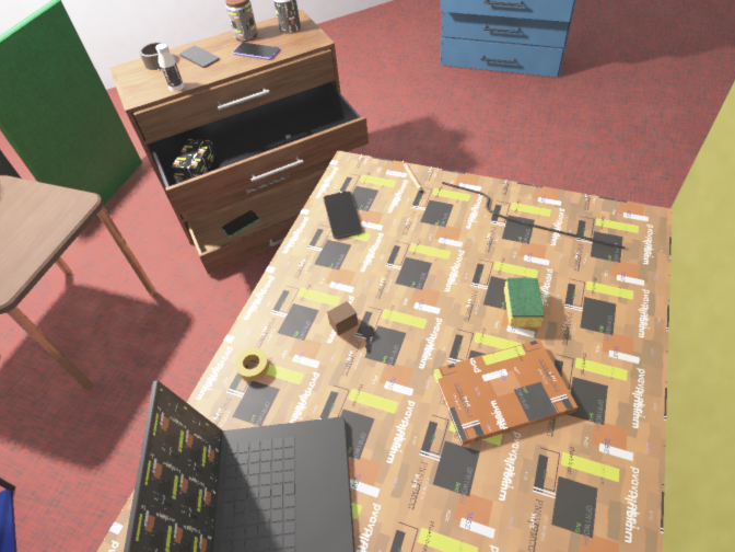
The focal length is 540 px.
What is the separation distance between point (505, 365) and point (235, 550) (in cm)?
52.7

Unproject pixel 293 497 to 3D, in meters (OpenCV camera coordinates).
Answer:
(-0.115, 0.344, 0.840)

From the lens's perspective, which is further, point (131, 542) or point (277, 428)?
point (277, 428)

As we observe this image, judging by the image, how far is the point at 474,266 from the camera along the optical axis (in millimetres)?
1117

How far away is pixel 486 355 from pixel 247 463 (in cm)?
44.7

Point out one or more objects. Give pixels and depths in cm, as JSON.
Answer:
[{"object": "phone", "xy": [342, 215], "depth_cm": 122.8}, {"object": "book", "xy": [503, 391], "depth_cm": 92.2}, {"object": "sponge", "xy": [524, 301], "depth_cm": 100.7}, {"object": "block", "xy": [342, 318], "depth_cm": 101.1}]

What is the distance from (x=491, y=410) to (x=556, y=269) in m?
0.352

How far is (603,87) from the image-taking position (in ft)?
8.291

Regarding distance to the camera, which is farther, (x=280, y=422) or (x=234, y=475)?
(x=280, y=422)

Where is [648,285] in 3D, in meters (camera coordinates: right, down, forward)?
(0.548, 0.019, 1.056)

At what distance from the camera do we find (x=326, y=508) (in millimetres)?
827

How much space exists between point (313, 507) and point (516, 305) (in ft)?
1.643

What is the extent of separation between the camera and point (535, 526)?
801 mm

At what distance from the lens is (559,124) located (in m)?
2.378

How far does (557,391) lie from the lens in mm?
914

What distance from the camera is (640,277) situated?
1069 mm

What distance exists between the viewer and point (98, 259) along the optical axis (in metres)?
2.071

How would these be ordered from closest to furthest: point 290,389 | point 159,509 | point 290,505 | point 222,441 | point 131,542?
point 131,542 < point 159,509 < point 290,505 < point 222,441 < point 290,389
